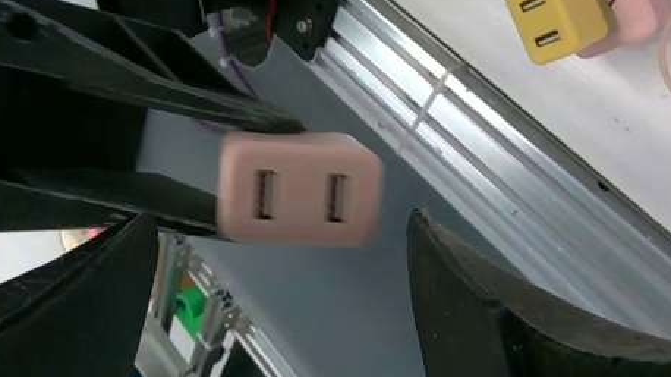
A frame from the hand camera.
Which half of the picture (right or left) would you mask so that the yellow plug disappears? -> right
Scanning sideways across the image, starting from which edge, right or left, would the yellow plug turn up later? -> left
